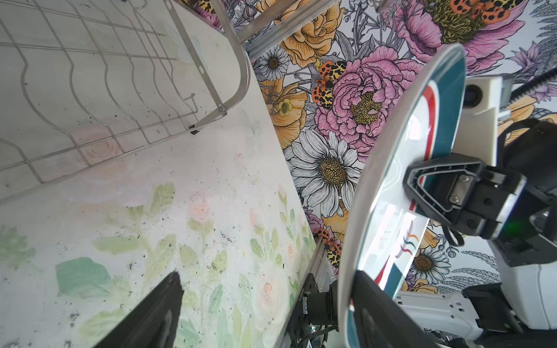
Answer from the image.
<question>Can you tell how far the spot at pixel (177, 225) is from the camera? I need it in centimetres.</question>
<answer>From the lens, the spot at pixel (177, 225) is about 29.4 cm away.</answer>
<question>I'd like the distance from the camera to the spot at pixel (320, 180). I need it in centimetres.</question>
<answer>From the lens, the spot at pixel (320, 180) is about 81.3 cm away.</answer>
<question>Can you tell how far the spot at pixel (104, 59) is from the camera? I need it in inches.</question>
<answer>From where the picture was taken, the spot at pixel (104, 59) is about 10.4 in away.</answer>
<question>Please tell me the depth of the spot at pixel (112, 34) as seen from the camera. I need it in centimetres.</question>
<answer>The estimated depth of the spot at pixel (112, 34) from the camera is 28.3 cm.</answer>
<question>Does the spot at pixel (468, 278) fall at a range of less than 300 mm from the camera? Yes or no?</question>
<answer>No</answer>
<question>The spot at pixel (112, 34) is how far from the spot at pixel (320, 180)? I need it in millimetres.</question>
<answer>distance from the spot at pixel (320, 180) to the spot at pixel (112, 34) is roughly 694 mm</answer>
